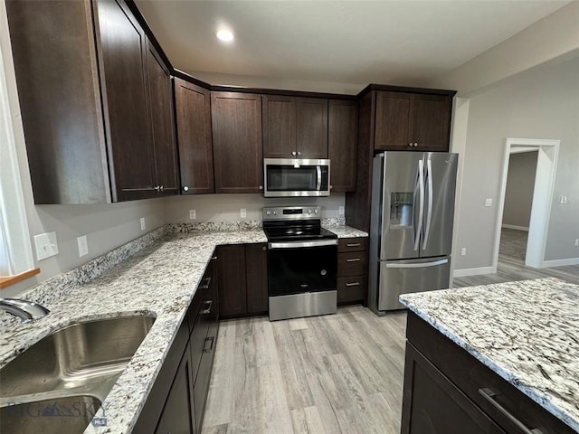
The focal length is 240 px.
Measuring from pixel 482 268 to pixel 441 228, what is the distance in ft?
6.04

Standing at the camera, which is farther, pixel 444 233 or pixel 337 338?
pixel 444 233

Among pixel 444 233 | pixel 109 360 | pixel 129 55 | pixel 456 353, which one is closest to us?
pixel 456 353

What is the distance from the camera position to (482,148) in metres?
3.43

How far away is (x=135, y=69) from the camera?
1.31 metres

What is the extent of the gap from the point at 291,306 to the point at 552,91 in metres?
4.92

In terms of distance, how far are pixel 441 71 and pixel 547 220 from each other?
128 inches

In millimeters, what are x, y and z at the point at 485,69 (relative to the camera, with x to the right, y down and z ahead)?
(1882, -1421, 2293)

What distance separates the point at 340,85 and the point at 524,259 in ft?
15.3

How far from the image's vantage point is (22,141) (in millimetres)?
994

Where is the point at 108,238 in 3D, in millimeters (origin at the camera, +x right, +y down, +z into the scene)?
(-1191, 140, 1567)

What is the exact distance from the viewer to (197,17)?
180 cm

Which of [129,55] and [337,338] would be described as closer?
[129,55]

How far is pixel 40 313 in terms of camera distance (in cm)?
66

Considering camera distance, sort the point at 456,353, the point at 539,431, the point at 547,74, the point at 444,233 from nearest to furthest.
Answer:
the point at 539,431 → the point at 456,353 → the point at 444,233 → the point at 547,74

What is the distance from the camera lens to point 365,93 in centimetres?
256

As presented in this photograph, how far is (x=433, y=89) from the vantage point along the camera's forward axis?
2.52m

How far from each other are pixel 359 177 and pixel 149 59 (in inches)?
85.7

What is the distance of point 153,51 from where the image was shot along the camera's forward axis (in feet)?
5.33

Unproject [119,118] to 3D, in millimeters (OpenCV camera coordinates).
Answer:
(-793, -459, 1115)

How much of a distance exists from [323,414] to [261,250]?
4.52ft

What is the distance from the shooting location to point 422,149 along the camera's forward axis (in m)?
2.63
